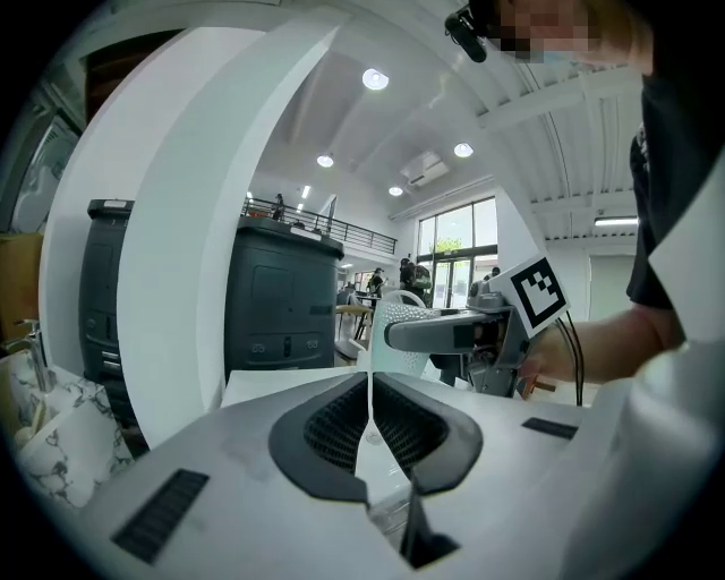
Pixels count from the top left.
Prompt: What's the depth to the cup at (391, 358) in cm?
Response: 16

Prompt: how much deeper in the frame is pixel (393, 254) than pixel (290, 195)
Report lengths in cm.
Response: 232

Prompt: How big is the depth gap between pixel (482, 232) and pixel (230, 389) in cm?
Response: 453

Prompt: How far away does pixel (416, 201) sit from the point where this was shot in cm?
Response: 634

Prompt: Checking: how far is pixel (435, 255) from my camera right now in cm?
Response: 656

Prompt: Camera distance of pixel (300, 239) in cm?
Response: 62

